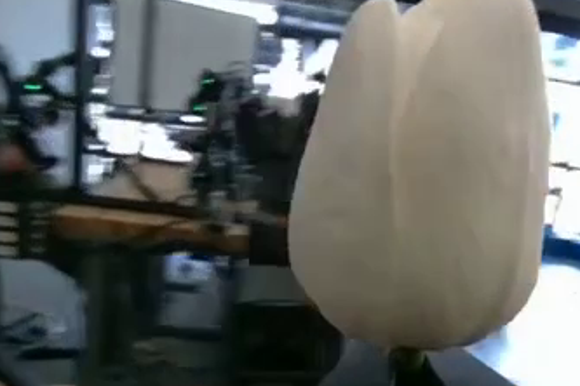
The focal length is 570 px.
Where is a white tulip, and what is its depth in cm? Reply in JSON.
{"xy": [424, 157], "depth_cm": 8.3}
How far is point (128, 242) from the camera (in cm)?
153.0
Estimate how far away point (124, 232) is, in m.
1.520
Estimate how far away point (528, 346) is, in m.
3.220
